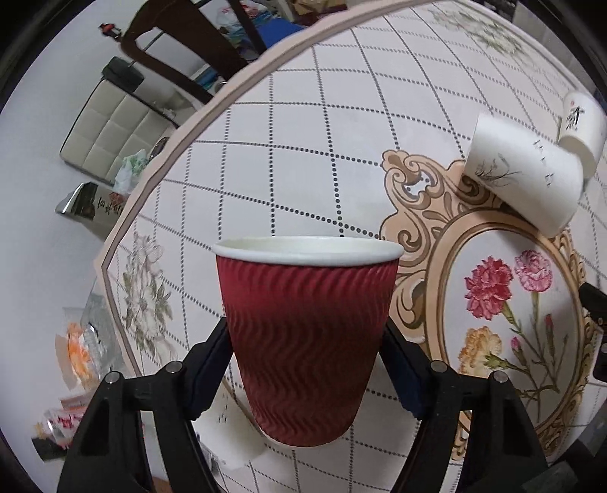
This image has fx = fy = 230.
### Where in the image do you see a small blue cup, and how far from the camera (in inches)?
Can't see any small blue cup

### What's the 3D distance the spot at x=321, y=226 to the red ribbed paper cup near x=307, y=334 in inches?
Around 4.8 inches

